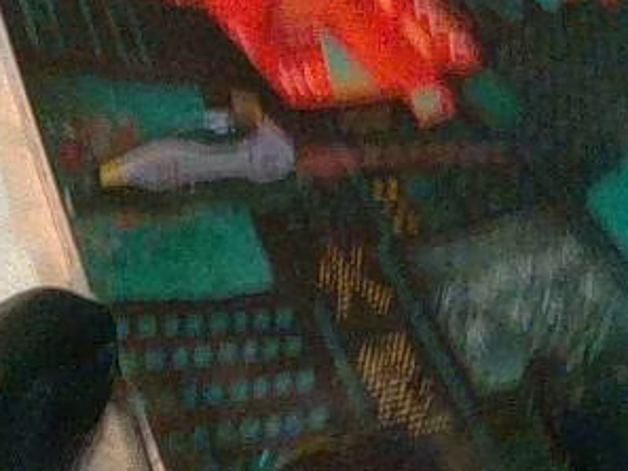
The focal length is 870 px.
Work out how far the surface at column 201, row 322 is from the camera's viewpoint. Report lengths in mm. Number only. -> 104
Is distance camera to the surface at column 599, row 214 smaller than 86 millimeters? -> no
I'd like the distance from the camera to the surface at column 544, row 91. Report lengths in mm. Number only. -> 135
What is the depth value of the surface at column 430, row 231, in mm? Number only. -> 118
